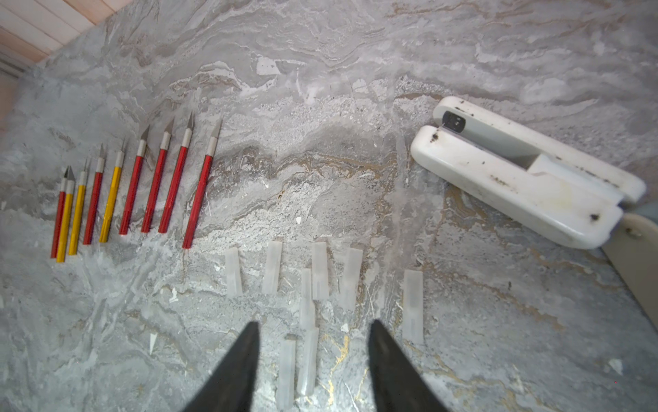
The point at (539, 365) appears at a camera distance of 13.2 centimeters.
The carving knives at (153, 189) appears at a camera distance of 28.2 centimeters.
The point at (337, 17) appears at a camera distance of 23.2 centimeters.
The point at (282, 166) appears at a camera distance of 22.3 centimeters.
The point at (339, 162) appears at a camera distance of 20.2 centimeters.
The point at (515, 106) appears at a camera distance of 16.0 centimeters.
